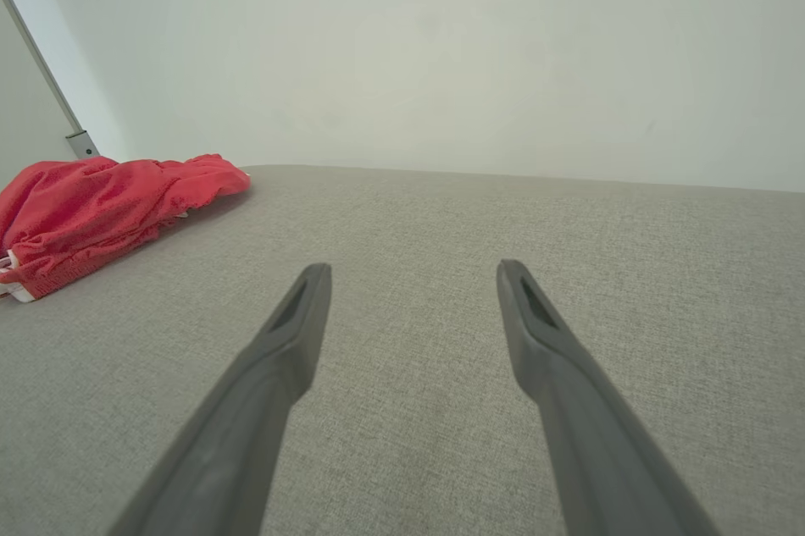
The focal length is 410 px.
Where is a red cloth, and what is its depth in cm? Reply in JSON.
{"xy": [79, 211], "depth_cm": 35.8}
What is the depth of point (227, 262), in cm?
34.0
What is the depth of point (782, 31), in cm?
39.6
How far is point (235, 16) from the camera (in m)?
0.68
